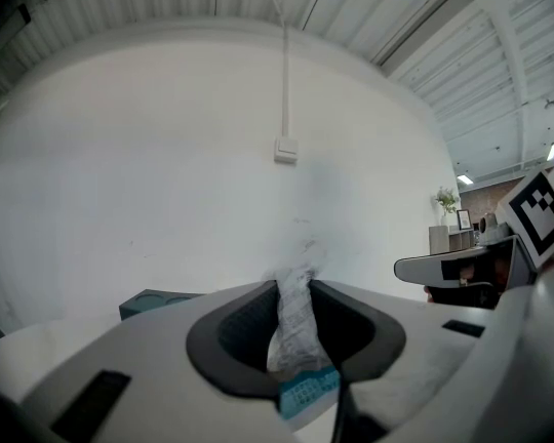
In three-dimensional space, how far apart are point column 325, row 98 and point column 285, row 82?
Around 213 mm, point to point.

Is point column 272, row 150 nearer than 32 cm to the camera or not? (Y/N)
N

